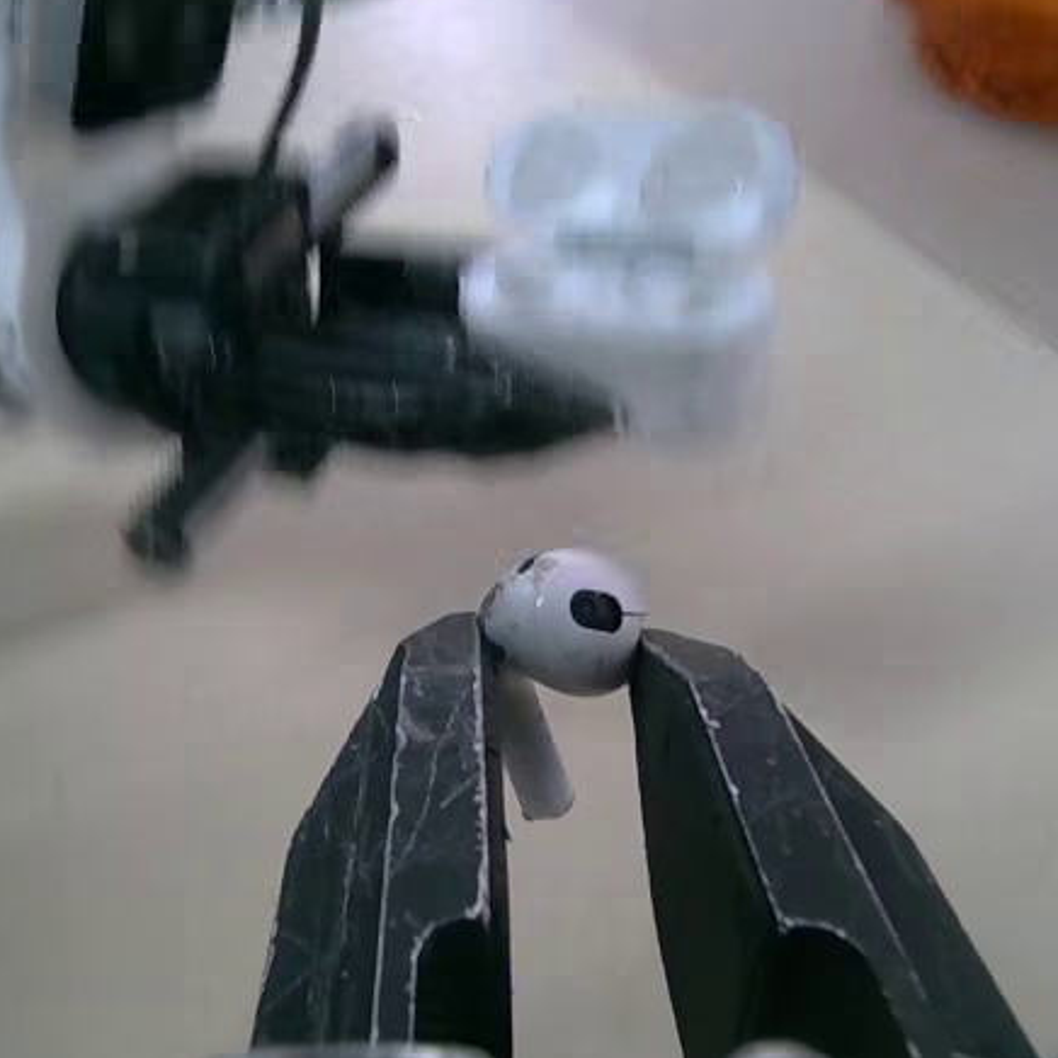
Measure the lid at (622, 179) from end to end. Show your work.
Physical size ≈ 4.9 cm
Edges: (488, 179), (797, 179)
Size in the image = 797 − 488 = 309 px
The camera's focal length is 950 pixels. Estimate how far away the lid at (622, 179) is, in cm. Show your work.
Depth = focal length × physical size ÷ size in the image = 950 × 4.9 ÷ 309 = 15.1 cm
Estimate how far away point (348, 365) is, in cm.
16.6
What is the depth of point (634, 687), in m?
0.095
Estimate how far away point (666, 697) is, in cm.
8.5
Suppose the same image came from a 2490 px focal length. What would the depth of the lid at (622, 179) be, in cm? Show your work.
Depth = focal length × physical size ÷ size in the image = 2490 × 4.9 ÷ 309 = 39.5 cm
